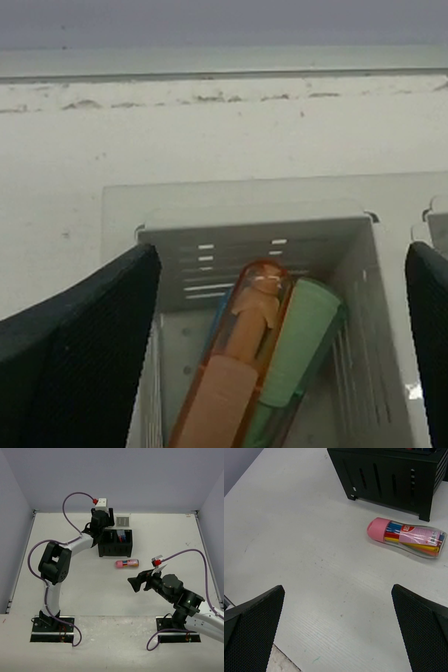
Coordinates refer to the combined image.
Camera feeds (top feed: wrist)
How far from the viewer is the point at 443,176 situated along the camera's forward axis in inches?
7.43

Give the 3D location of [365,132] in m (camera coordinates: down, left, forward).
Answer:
(-0.057, -0.088, 0.348)

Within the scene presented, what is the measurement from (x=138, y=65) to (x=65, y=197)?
0.339 ft

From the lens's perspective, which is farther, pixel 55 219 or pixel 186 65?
pixel 186 65

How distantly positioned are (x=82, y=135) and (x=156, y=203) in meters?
0.175

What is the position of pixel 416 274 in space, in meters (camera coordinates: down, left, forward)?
(0.011, -0.043, 0.126)

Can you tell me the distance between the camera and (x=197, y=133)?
13.55 inches

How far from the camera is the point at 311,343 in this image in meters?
0.213

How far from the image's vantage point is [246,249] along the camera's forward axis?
0.200 meters

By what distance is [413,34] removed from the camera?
0.388 metres

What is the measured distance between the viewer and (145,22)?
14.56 inches

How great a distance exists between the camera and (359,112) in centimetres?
35.3

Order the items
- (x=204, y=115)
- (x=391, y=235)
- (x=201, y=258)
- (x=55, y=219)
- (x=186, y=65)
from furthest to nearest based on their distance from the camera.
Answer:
(x=186, y=65)
(x=204, y=115)
(x=55, y=219)
(x=201, y=258)
(x=391, y=235)

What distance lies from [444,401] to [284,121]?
0.280 meters

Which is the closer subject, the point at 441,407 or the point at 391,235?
the point at 441,407

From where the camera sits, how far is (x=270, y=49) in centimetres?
38.6

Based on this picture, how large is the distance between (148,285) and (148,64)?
0.897 ft
